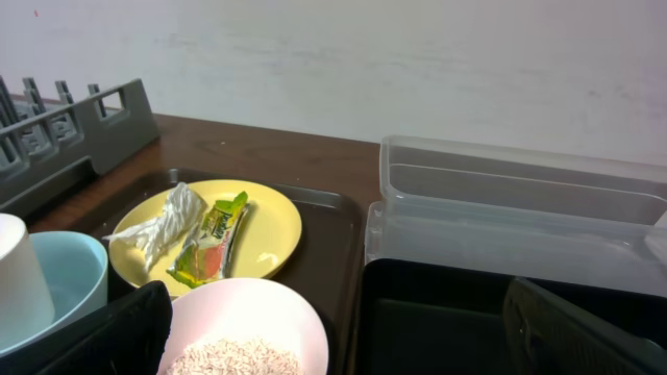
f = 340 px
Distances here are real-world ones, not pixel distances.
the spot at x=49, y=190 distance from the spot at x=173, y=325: 11 inches
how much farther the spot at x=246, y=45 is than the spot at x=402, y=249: 11 inches
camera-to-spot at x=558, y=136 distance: 22 inches
